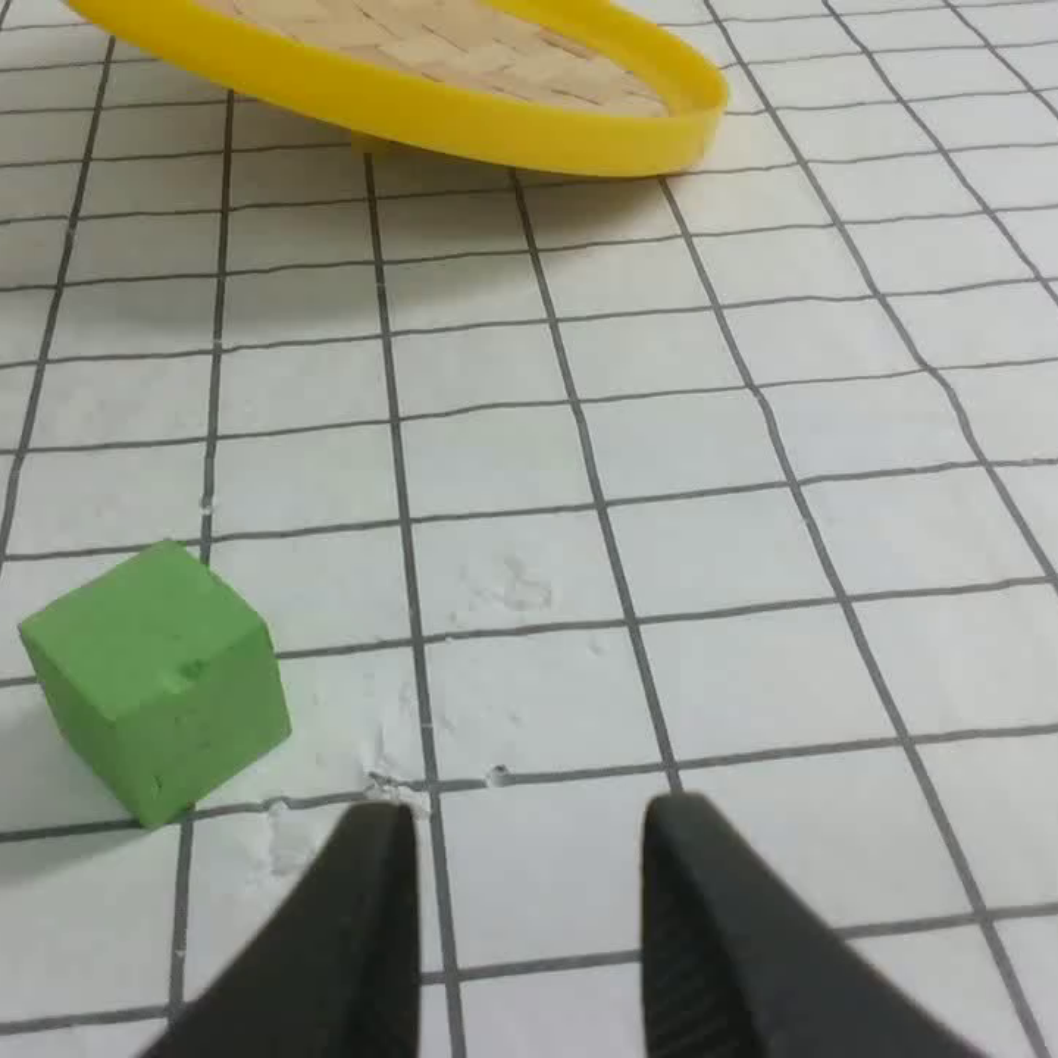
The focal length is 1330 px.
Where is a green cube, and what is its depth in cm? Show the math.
Position in the image: (147, 644)
Edges: (100, 577), (227, 779)
Apparent size = sqrt((227 - 100)^2 + (779 - 577)^2) = 239 px
True size: about 4.6 cm
Distance = focal length * true size / apparent size = 1330 * 4.6 / 239 = 25.6 cm
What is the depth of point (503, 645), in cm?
28.8
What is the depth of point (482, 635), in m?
0.291
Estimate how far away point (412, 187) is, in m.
0.440
